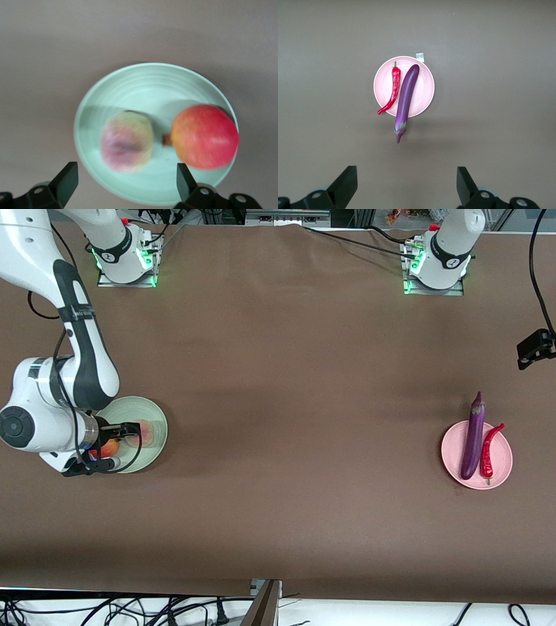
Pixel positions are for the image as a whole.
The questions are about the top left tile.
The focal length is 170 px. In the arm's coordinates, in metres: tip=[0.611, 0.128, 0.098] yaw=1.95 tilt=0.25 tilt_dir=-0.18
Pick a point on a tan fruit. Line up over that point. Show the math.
Tan fruit: pixel (127, 142)
Going straight down, the gripper lands at: (135, 143)
Offset right in the picture ≈ -0.010 m
Offset up in the picture ≈ 0.002 m
Picture right, in the arm's axes = (cos(yaw), sin(yaw)) = (cos(1.95), sin(1.95)) = (-0.370, 0.929)
Picture up, in the arm's axes = (-sin(yaw), cos(yaw)) = (-0.929, -0.370)
Move = offset right * picture right + offset up * picture up = -0.010 * (-0.370, 0.929) + 0.002 * (-0.929, -0.370) = (0.002, -0.010) m
Goal = tip + move = (0.611, 0.128) + (0.002, -0.010) = (0.613, 0.118) m
Length of the move = sqrt(0.002^2 + (-0.010)^2) = 0.010 m
Lined up to begin with (within 0.02 m)? 0.010 < 0.02, so yes
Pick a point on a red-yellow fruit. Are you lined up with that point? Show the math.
Red-yellow fruit: pixel (203, 137)
Going straight down, the gripper lands at: (135, 143)
Offset right in the picture ≈ 0.077 m
Offset up in the picture ≈ 0.016 m
Picture right, in the arm's axes = (cos(yaw), sin(yaw)) = (cos(1.95), sin(1.95)) = (-0.370, 0.929)
Picture up, in the arm's axes = (-sin(yaw), cos(yaw)) = (-0.929, -0.370)
Move = offset right * picture right + offset up * picture up = 0.077 * (-0.370, 0.929) + 0.016 * (-0.929, -0.370) = (-0.043, 0.066) m
Goal = tip + move = (0.611, 0.128) + (-0.043, 0.066) = (0.568, 0.194) m
Length of the move = sqrt((-0.043)^2 + 0.066^2) = 0.079 m
Lined up (within 0.02 m)? 0.079 >= 0.02, so no
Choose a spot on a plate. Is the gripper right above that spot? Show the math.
Plate: pixel (151, 96)
Going straight down, the gripper lands at: (135, 143)
Offset right in the picture ≈ 0.016 m
Offset up in the picture ≈ 0.045 m
Picture right, in the arm's axes = (cos(yaw), sin(yaw)) = (cos(1.95), sin(1.95)) = (-0.370, 0.929)
Picture up, in the arm's axes = (-sin(yaw), cos(yaw)) = (-0.929, -0.370)
Move = offset right * picture right + offset up * picture up = 0.016 * (-0.370, 0.929) + 0.045 * (-0.929, -0.370) = (-0.048, -0.002) m
Goal = tip + move = (0.611, 0.128) + (-0.048, -0.002) = (0.563, 0.126) m
Length of the move = sqrt((-0.048)^2 + (-0.002)^2) = 0.048 m
Lined up (within 0.02 m)? 0.048 >= 0.02, so no
